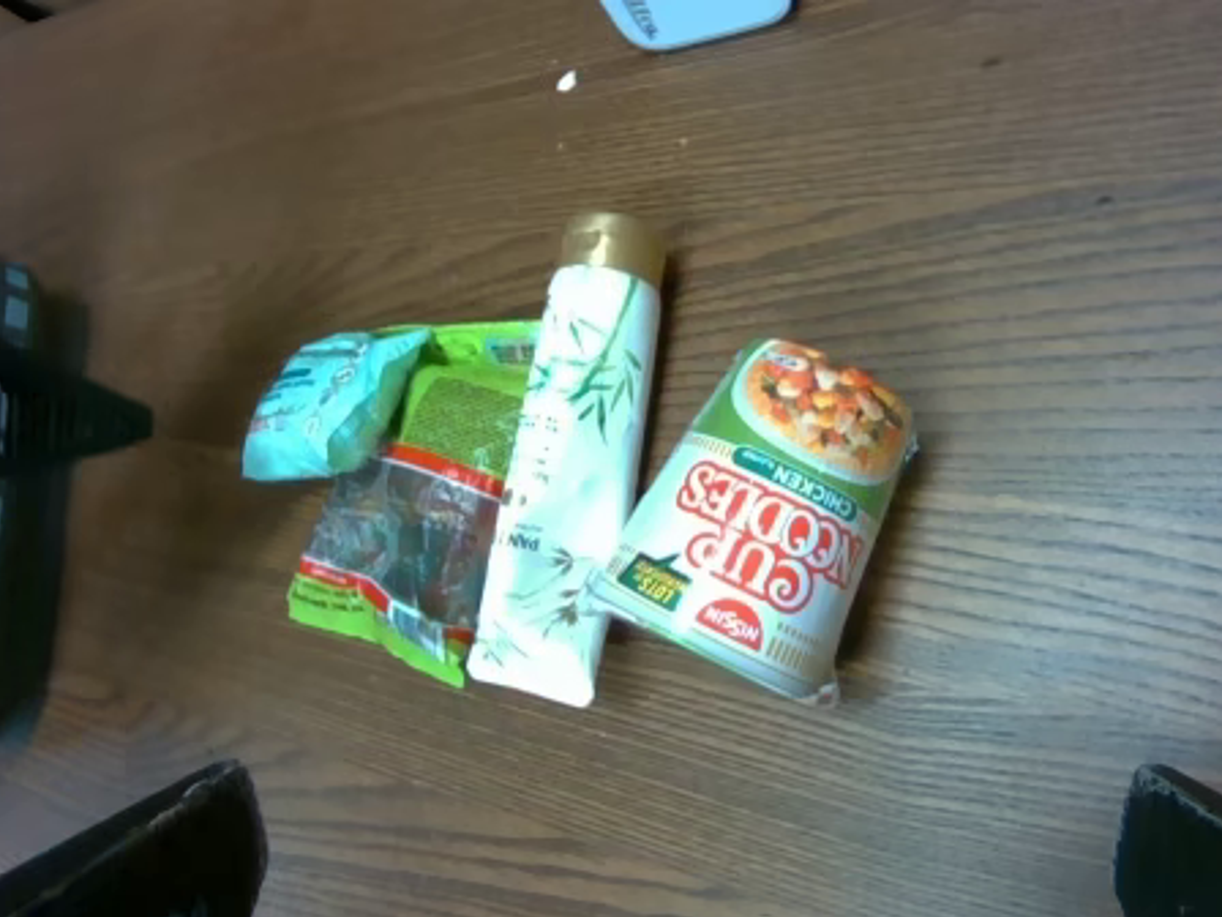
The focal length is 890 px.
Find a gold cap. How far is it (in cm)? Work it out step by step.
Location: (612, 241)
Opposite edges: (567, 233), (665, 256)
Size in pixels = √((665 - 567)² + (256 - 233)²) = 101 px
Actual size ≈ 4.4 cm
Depth = focal length · actual size / size in pixels = 890 · 4.4 / 101 = 38.8 cm
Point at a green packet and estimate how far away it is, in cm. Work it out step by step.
Location: (394, 569)
Opposite edges: (375, 641), (441, 328)
Size in pixels = √((441 - 375)² + (641 - 328)²) = 320 px
Actual size ≈ 15.8 cm
Depth = focal length · actual size / size in pixels = 890 · 15.8 / 320 = 43.9 cm
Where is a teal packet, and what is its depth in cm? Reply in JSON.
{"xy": [325, 410], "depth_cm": 42.1}
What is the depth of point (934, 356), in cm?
34.9
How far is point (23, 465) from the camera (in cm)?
36.3
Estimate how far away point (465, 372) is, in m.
0.43
